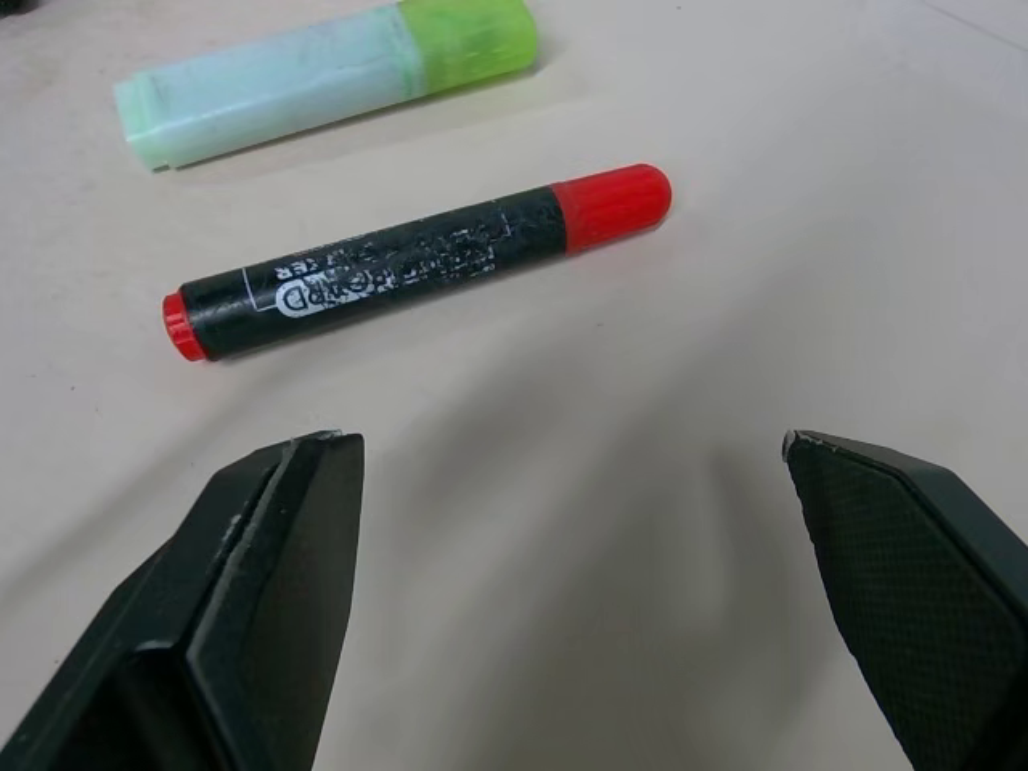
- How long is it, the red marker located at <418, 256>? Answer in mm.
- 119 mm
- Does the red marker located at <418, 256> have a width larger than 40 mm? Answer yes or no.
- no
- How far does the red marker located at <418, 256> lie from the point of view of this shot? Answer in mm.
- 139 mm
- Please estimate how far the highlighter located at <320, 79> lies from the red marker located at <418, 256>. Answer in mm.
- 60 mm
